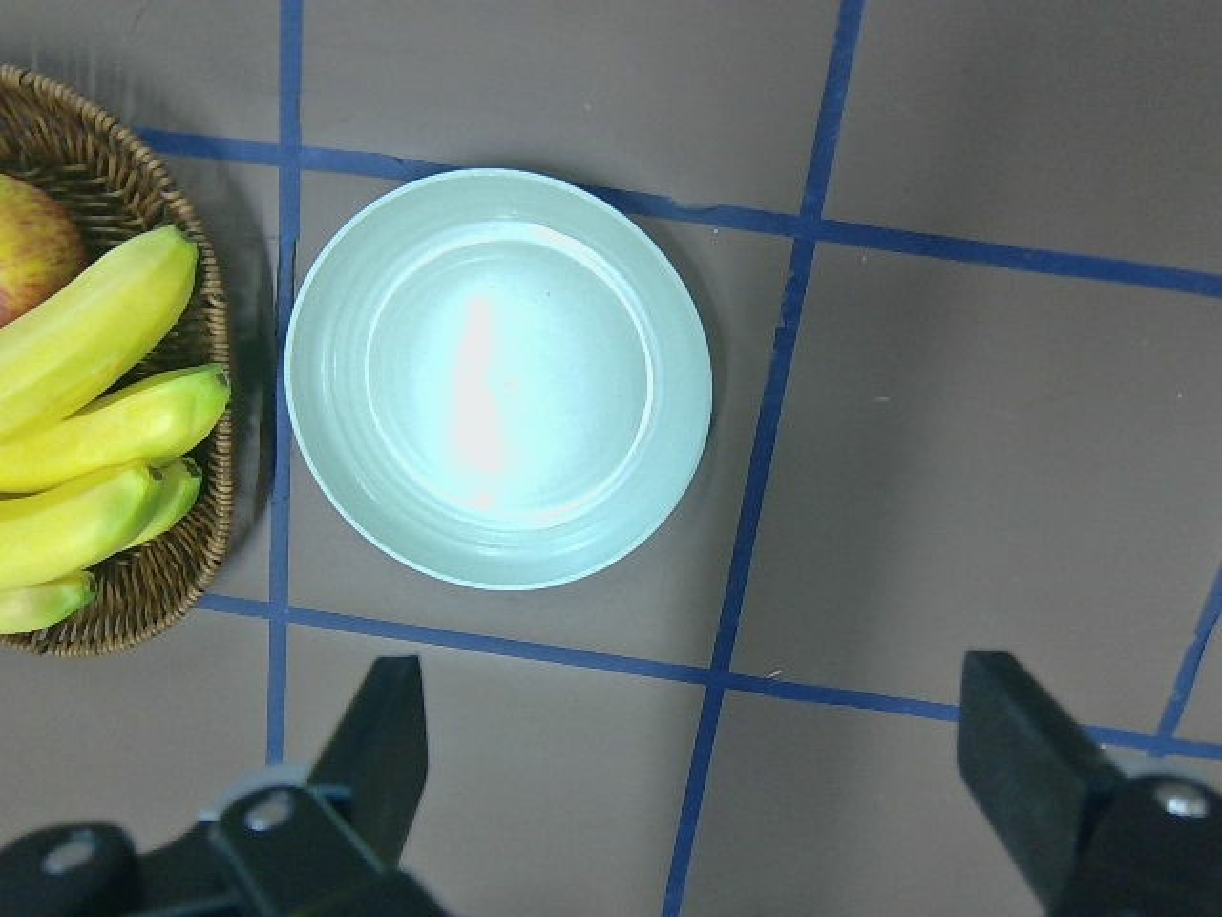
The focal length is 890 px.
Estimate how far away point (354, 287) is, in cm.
40.6
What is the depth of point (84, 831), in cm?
9.6
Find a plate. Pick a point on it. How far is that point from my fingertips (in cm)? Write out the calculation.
Where the fingertips would meet: at (689, 673), depth ≈ 15.9 cm
Plate: at (499, 381), depth ≈ 42.5 cm
Forward = object depth - fingertip depth = 42.5 - 15.9 = 26.6 cm
Right of the fingertips ≈ -7.2 cm
Down from the fingertips ≈ -7.4 cm
Distance = √(forward² + right² + down²) = √(26.6² + (-7.2)² + (-7.4)²) = 28.5 cm
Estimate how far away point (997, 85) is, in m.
0.38
